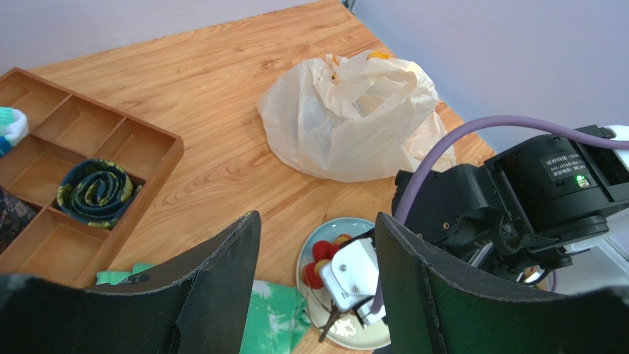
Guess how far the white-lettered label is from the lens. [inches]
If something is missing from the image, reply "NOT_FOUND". 9.0 in
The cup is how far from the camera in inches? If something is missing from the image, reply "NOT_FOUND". NOT_FOUND
